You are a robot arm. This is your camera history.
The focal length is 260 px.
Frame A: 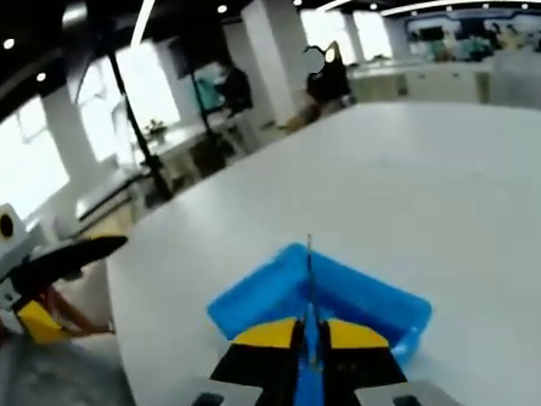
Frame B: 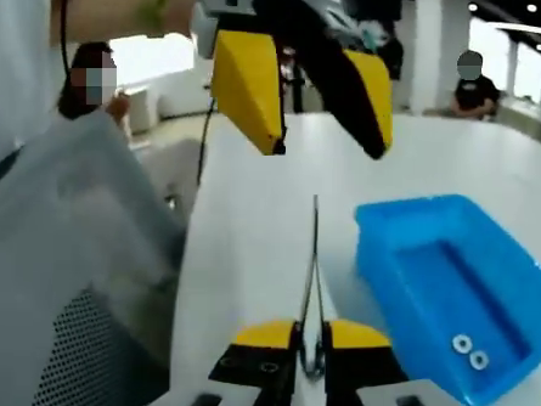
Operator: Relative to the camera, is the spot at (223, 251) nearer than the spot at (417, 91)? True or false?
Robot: true
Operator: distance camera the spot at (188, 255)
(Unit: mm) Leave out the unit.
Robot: 232
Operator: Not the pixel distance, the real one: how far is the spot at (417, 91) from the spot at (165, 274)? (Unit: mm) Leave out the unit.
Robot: 4283
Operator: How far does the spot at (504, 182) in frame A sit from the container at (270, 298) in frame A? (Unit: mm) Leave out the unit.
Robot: 404
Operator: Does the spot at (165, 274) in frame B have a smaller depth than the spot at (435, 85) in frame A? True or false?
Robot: true
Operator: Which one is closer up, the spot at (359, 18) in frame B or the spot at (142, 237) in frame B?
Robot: spot at (142, 237) in frame B
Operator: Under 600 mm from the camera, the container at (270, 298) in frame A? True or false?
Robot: true
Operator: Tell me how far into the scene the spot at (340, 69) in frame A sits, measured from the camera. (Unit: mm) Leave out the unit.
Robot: 2227
